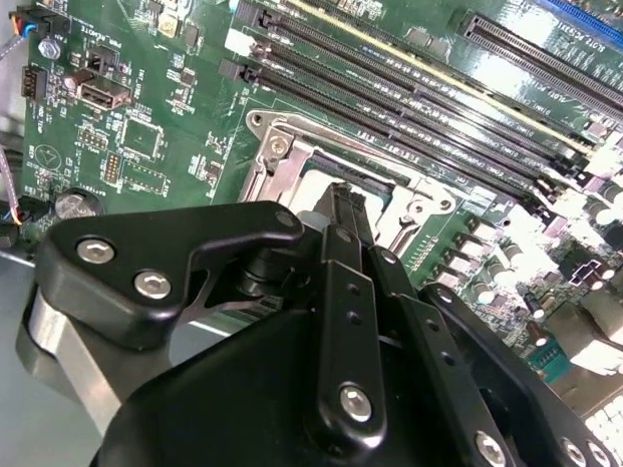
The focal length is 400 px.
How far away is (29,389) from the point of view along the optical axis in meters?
0.163

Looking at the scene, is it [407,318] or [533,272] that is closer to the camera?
[407,318]

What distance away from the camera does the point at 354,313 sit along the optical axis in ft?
0.285

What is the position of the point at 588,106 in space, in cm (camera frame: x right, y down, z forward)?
(11.2, -5.1, 15.9)

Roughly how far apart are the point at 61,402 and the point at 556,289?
0.792 ft

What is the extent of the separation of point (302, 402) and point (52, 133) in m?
0.177

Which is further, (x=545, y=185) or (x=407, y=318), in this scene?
(x=545, y=185)

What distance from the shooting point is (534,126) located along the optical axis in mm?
164

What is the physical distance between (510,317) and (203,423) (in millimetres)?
206

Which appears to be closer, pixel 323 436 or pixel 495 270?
pixel 323 436

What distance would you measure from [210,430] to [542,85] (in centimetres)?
17.0

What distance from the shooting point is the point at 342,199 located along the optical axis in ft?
0.520

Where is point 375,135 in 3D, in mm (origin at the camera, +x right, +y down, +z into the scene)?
(27, -41, 169)

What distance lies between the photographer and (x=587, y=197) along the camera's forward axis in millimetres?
181

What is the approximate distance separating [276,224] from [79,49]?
12.1cm

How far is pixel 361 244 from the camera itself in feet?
0.446

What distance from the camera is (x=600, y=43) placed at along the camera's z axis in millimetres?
148

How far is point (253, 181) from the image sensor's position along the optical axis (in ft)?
0.588

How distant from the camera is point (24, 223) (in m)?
0.187

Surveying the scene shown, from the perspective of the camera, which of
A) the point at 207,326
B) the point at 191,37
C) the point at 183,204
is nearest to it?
the point at 191,37

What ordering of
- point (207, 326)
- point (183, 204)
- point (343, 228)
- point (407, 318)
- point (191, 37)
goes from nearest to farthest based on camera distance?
point (407, 318)
point (343, 228)
point (191, 37)
point (183, 204)
point (207, 326)

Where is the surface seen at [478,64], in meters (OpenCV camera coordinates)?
(0.065, -0.066, 0.153)

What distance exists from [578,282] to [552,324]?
0.117ft
